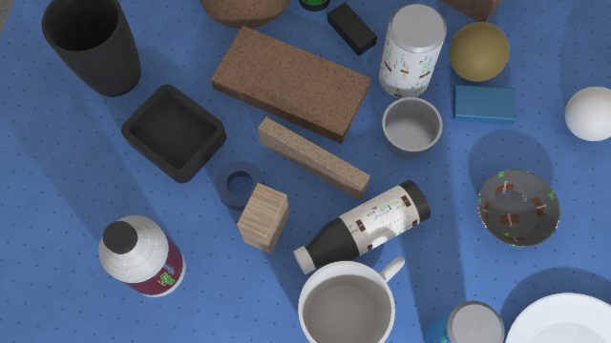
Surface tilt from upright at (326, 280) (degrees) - 7 deg
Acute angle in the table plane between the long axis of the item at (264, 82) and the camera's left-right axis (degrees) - 26 deg
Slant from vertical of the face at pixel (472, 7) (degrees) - 0 deg
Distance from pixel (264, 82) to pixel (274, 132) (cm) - 8.5 centimeters
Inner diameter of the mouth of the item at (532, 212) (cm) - 9.2 centimeters
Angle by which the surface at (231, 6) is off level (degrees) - 89 deg
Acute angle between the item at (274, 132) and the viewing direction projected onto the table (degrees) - 56 deg
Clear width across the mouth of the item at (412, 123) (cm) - 6.6 centimeters
